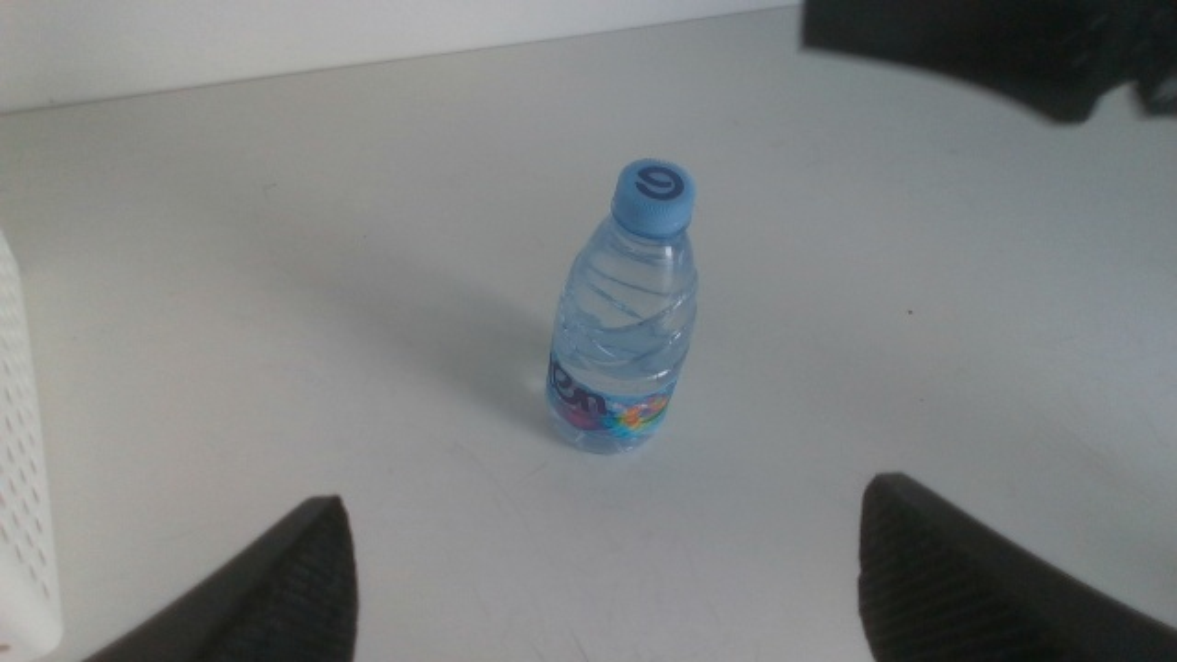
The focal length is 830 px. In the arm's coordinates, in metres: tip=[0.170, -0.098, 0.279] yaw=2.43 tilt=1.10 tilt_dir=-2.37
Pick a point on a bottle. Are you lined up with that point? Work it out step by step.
Bottle: at (628, 296)
Going straight down, the gripper lands: below the picture
Error right in the picture ≈ 0.033 m
Error up in the picture ≈ 0.179 m
Picture right, in the arm's axes = (cos(yaw), sin(yaw)) = (cos(2.43), sin(2.43)) = (-0.757, 0.653)
Picture up, in the arm's axes = (-sin(yaw), cos(yaw)) = (-0.653, -0.757)
Move = error right × picture right + error up × picture up = 0.033 × (-0.757, 0.653) + 0.179 × (-0.653, -0.757) = (-0.142, -0.114) m
New position = tip + move = (0.170, -0.098) + (-0.142, -0.114) = (0.028, -0.212) m
Length of the move = √((-0.142)² + (-0.114)²) = 0.182 m
Lined up (within 0.02 m)? 0.182 ≥ 0.02, so no
